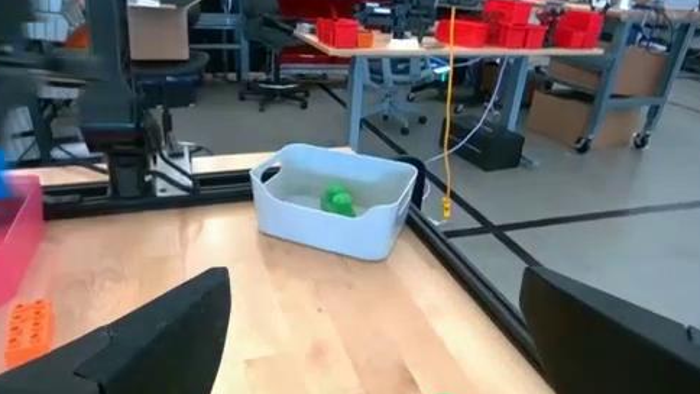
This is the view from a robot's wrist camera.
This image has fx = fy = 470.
Find the depth of pixel [603, 118].
3.36 m.
How far from the camera would you say pixel [58, 129] is?
2.55 m.
At what distance from the camera does pixel [330, 141] appear?
3.17 m.
How distant is pixel [603, 118] from pixel [330, 141]?
1.94 m.
